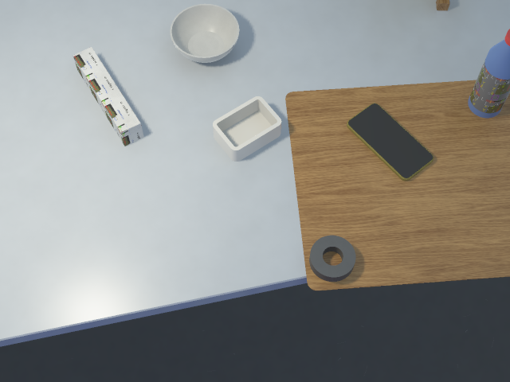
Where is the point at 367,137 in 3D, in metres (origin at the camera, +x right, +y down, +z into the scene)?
(0.190, -0.091, 1.310)

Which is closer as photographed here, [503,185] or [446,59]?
[503,185]

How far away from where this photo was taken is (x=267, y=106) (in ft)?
4.288

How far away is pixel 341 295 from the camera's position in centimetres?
219.0

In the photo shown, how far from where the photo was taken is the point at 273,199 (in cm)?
126.4

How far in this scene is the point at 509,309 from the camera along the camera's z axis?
217.2cm

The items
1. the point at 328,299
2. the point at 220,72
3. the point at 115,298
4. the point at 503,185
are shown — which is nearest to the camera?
the point at 115,298

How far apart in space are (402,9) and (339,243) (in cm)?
51.2

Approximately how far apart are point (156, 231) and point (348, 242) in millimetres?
304

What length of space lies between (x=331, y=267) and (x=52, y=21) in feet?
2.301

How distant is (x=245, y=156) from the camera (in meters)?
1.298

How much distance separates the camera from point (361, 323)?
7.058 feet

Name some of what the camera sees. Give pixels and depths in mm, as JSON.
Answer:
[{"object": "box", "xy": [108, 96], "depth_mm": 1305}]

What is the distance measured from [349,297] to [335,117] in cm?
95.9

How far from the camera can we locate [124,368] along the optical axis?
209.0 centimetres

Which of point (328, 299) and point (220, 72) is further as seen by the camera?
point (328, 299)

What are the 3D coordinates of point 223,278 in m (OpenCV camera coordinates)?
(-0.049, 0.135, 1.199)

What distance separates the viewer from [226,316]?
2160mm
